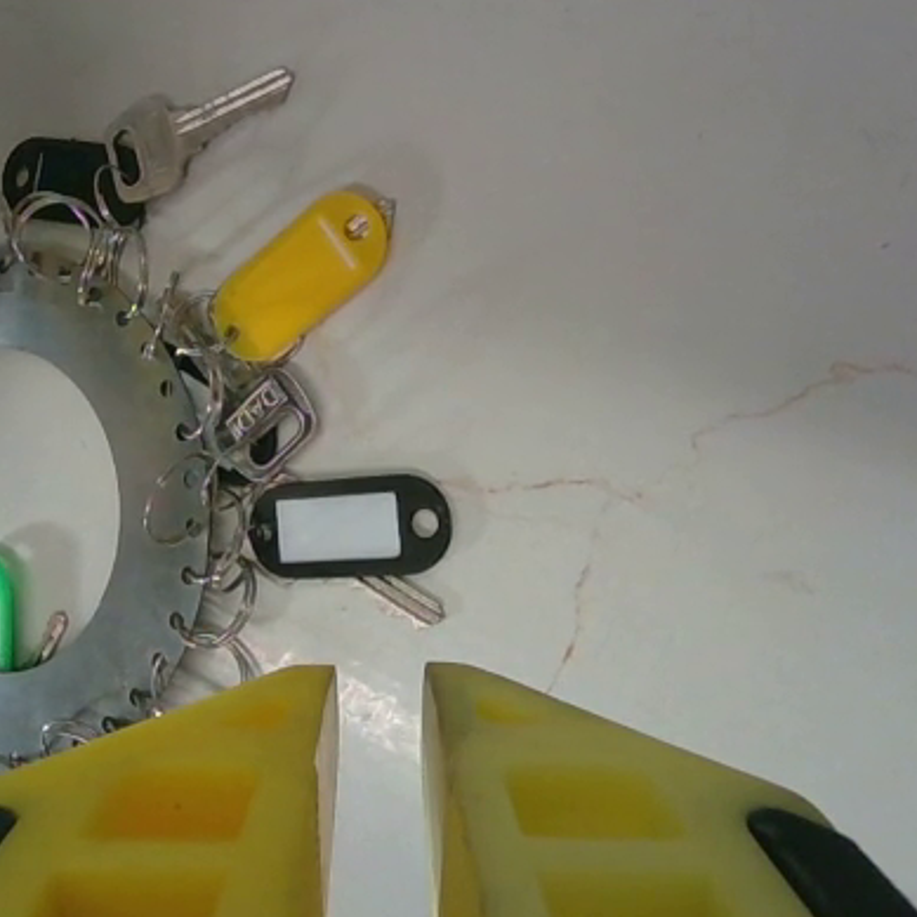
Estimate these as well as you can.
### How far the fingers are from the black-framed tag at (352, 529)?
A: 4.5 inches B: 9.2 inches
A

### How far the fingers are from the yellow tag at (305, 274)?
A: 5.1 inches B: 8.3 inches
A

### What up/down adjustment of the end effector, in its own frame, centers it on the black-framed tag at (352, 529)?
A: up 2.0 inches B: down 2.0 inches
B

